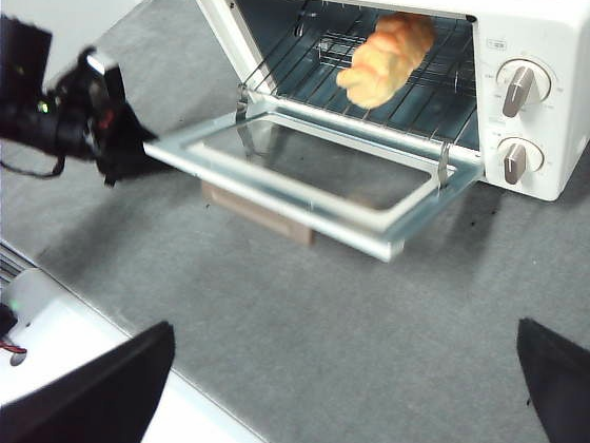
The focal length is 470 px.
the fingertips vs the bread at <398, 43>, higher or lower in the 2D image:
lower
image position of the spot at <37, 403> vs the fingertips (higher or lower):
lower
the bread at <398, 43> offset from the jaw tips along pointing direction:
33.9 cm
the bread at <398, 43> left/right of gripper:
right
